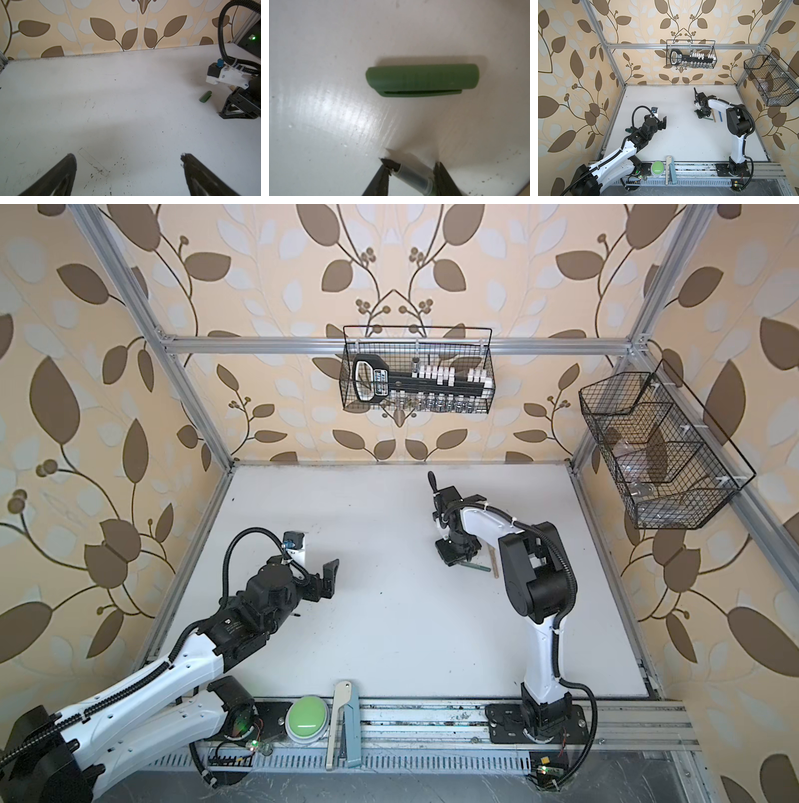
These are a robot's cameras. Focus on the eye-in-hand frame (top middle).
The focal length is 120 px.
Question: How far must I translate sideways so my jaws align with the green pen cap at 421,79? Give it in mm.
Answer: Probably 6 mm right.

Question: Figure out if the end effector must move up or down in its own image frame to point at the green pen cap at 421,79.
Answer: Up, toward the green pen cap at 421,79.

